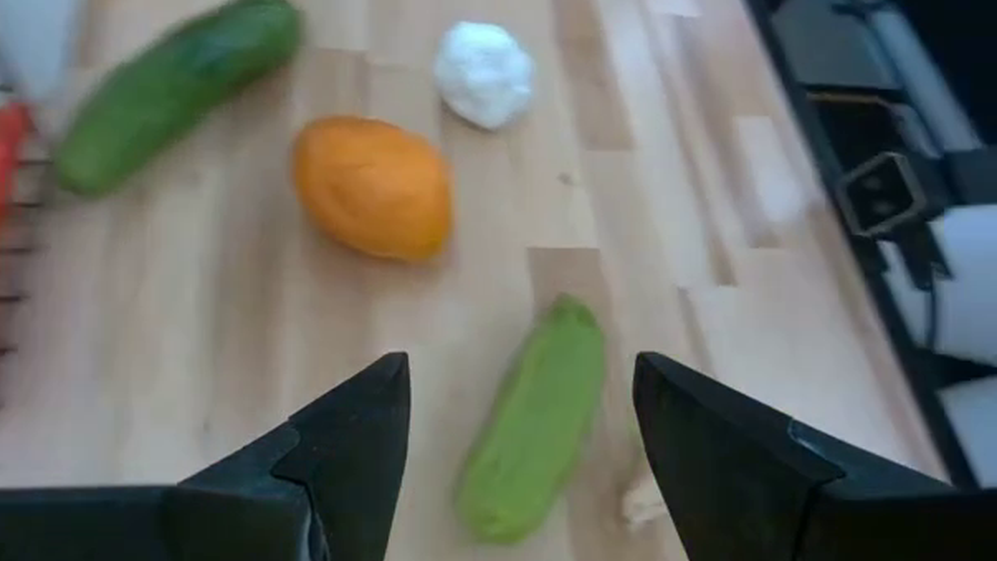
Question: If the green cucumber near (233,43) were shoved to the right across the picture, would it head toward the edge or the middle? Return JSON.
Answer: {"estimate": "the middle"}

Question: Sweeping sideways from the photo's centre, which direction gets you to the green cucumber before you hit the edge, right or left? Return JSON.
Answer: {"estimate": "left"}

